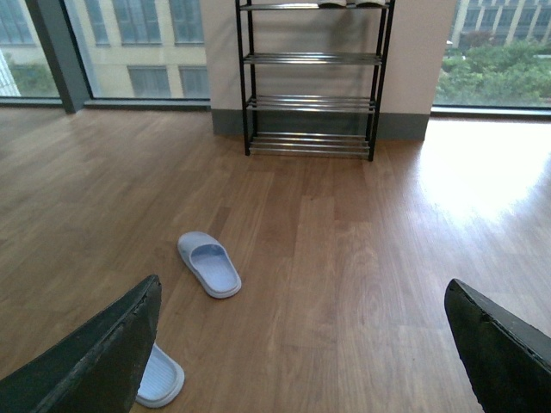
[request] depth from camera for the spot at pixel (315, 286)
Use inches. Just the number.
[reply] 31.7
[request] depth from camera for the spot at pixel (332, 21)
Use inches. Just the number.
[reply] 52.4
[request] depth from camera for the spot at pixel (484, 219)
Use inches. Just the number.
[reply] 40.4
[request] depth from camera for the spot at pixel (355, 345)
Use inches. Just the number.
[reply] 26.5
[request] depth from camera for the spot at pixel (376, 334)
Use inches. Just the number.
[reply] 27.3
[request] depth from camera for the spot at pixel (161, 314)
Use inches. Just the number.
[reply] 29.2
